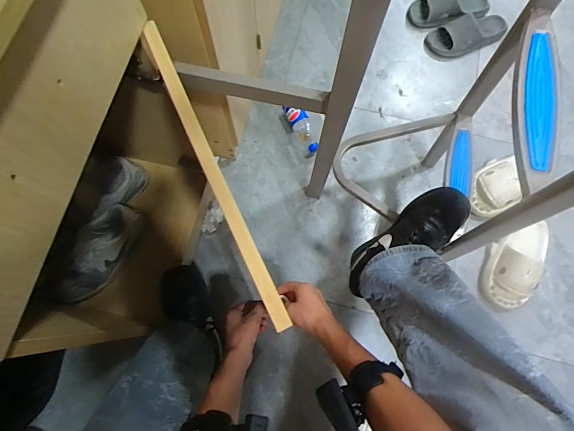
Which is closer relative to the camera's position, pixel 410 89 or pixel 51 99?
pixel 51 99

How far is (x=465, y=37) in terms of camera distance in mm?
1053

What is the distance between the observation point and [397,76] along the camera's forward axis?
107.0cm

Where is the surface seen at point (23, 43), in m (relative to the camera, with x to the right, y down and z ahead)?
(-0.186, -0.122, 0.241)

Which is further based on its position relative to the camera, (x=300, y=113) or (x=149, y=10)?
(x=300, y=113)

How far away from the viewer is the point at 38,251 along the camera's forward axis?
320 millimetres

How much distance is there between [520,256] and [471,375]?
0.575 meters

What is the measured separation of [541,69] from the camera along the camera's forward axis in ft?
1.560

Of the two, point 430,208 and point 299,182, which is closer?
point 430,208

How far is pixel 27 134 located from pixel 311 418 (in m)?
0.806

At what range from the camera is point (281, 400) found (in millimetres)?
826

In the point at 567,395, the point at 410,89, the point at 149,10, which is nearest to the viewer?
the point at 149,10

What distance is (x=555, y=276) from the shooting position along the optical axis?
0.910 metres

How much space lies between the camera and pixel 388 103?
1.046 m

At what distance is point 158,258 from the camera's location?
802 millimetres

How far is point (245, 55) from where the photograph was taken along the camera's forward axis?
2.595 feet

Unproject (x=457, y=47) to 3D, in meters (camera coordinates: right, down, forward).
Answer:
(0.535, -0.525, 1.070)

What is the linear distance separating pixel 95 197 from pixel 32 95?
0.488 meters

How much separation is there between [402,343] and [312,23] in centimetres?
104.2

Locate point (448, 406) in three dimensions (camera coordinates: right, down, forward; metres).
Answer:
(0.177, 0.209, 0.373)

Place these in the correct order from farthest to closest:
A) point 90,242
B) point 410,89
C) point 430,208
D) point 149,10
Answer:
point 410,89 > point 90,242 > point 430,208 > point 149,10

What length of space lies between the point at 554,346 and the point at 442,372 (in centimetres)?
66.2

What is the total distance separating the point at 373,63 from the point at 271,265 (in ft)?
2.344
